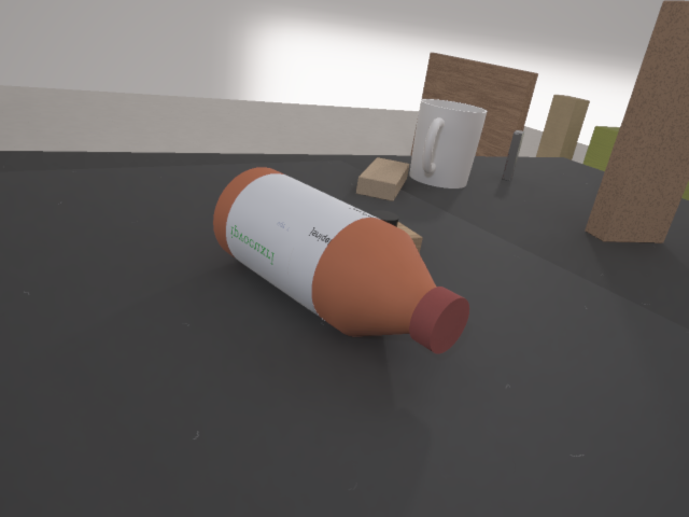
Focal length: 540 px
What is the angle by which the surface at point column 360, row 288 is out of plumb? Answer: roughly 16°
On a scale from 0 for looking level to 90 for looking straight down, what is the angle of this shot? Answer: roughly 24°
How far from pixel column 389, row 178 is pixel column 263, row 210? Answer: roughly 25.9 cm
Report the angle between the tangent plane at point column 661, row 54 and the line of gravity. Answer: roughly 0°
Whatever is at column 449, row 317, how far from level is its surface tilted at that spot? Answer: roughly 90°
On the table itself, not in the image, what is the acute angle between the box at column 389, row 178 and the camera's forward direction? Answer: roughly 11°
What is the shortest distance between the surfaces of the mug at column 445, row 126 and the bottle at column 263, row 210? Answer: roughly 24.7 cm
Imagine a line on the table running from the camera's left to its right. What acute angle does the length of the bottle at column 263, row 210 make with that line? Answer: roughly 47°
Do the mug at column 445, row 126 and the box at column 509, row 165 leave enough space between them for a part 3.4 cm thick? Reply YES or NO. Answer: YES
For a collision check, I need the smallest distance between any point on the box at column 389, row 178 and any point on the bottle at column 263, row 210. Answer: roughly 16.9 cm
